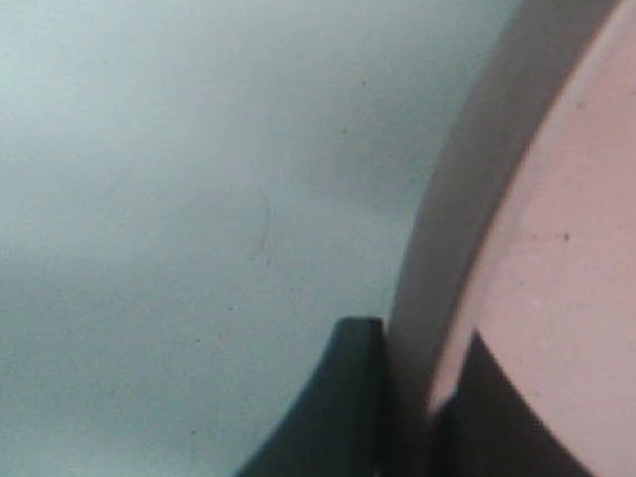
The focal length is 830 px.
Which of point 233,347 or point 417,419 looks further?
point 233,347

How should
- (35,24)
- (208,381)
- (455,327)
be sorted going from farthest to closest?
(208,381) > (35,24) > (455,327)

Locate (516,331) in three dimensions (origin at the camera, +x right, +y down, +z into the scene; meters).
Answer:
(0.028, 0.013, 0.117)

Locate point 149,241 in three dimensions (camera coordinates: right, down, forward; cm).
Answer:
(-4.9, 0.0, 24.9)

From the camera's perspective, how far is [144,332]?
0.854 feet

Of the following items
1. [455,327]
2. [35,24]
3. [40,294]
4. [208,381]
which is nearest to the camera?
[455,327]

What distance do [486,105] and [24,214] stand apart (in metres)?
0.169

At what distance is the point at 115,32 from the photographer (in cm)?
22.0

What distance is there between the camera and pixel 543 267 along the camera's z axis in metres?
0.114

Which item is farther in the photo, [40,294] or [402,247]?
[402,247]

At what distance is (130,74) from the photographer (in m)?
0.227

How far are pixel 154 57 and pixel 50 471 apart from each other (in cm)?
12.6

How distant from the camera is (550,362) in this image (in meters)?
0.122

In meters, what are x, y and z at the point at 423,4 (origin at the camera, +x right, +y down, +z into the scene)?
(0.035, -0.077, 0.267)

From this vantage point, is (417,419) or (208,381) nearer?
(417,419)

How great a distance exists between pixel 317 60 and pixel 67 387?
0.394ft

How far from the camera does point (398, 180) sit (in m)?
0.290

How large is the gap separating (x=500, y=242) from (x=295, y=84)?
180mm

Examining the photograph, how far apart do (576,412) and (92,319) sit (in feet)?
0.526

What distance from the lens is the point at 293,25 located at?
24.5 centimetres

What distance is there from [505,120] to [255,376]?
21.9cm

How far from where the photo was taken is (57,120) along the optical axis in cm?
22.2

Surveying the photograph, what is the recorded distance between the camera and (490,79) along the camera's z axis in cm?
9.0
